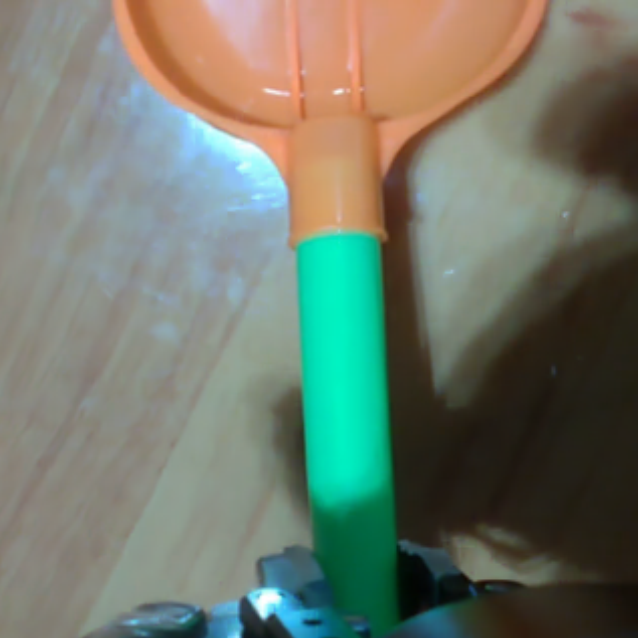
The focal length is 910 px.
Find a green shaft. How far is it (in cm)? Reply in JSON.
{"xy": [343, 284], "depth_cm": 18.5}
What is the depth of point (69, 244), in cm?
27.9
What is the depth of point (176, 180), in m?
0.268
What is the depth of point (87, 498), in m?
0.299
